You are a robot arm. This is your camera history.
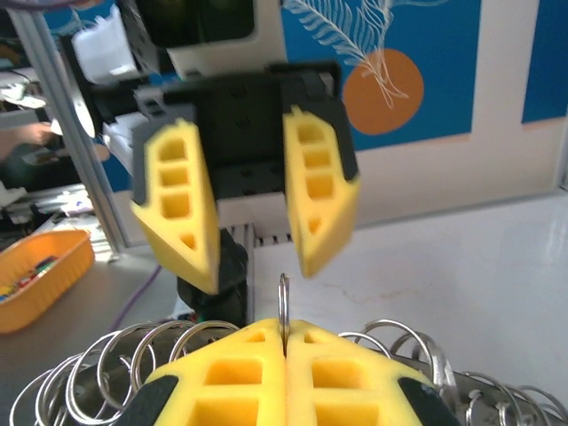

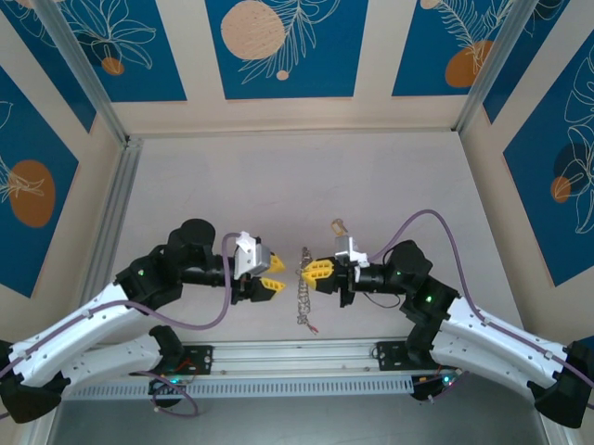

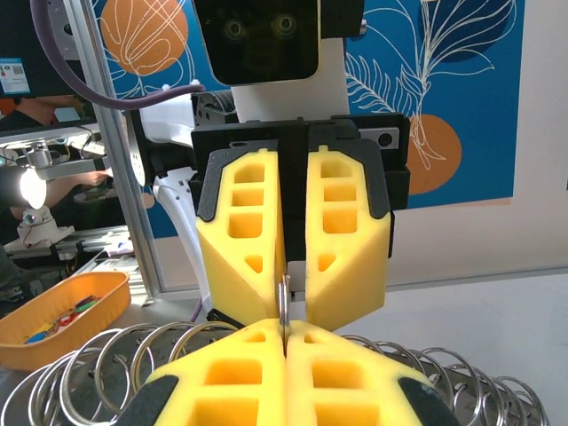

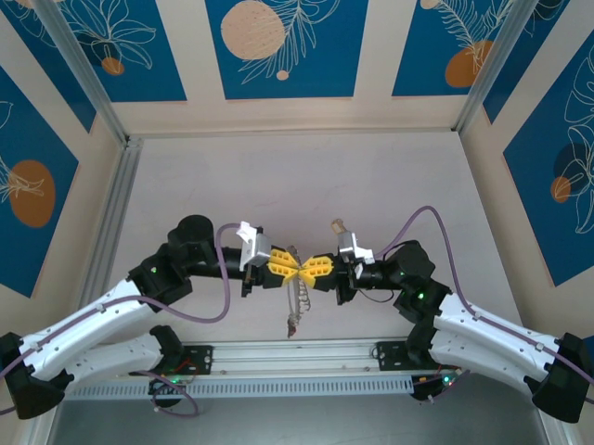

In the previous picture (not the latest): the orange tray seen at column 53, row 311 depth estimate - 0.71 metres.
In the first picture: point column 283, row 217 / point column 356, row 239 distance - 0.18 metres.
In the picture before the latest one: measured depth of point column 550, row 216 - 0.73 metres.
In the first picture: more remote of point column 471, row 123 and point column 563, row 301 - Point column 471, row 123.
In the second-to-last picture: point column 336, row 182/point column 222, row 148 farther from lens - Point column 222, row 148.
